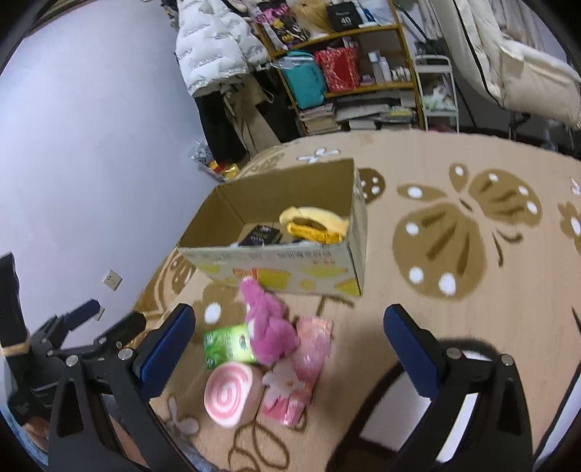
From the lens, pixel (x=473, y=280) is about 0.213 m away.
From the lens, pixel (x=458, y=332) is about 0.187 m away.
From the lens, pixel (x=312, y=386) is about 0.209 m away.
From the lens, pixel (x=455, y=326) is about 0.193 m away.
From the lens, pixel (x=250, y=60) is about 0.816 m away.
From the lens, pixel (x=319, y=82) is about 0.946 m away.
